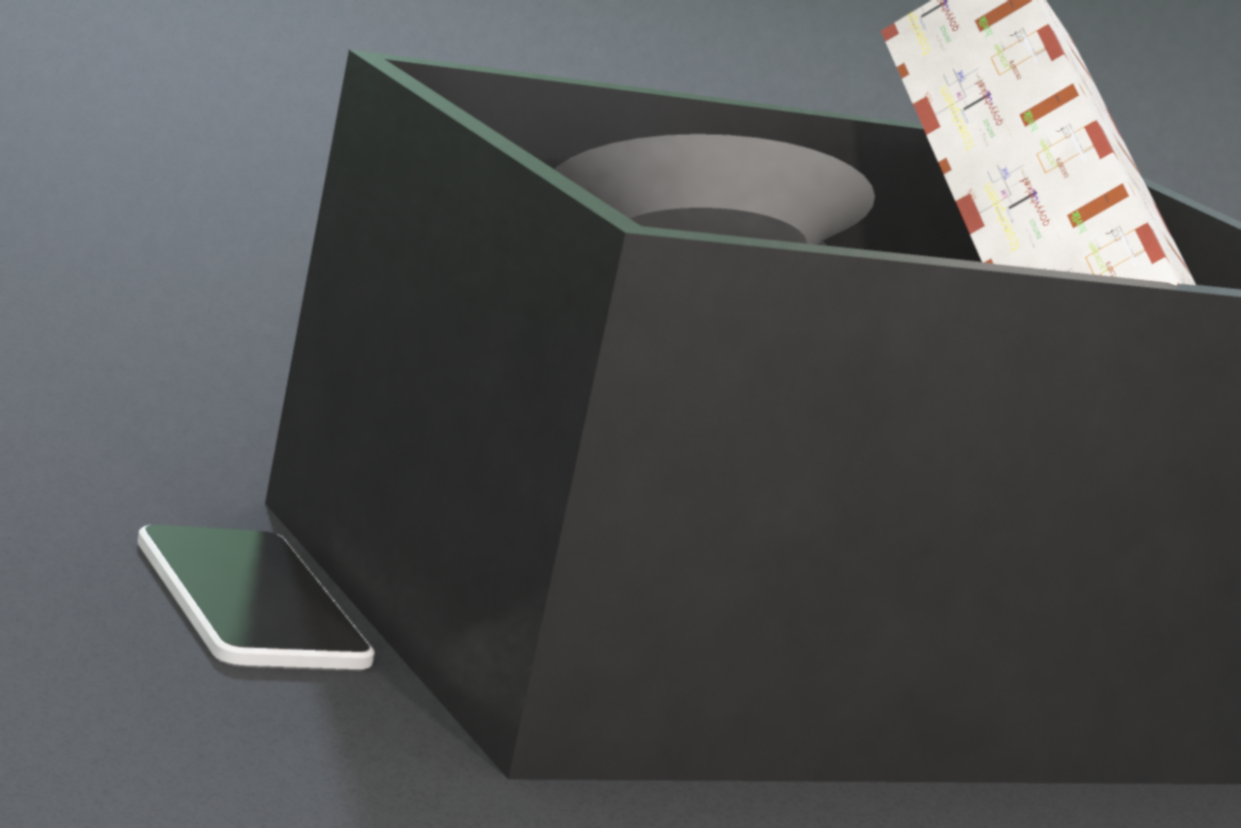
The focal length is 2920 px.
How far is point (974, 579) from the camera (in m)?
1.187
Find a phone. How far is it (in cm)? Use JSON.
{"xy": [254, 599], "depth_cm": 122.9}
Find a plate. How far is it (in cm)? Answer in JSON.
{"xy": [725, 186], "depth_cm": 125.7}
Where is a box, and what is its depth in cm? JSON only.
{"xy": [1029, 142], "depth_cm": 126.9}
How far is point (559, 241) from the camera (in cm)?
111.3
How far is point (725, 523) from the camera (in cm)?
112.7
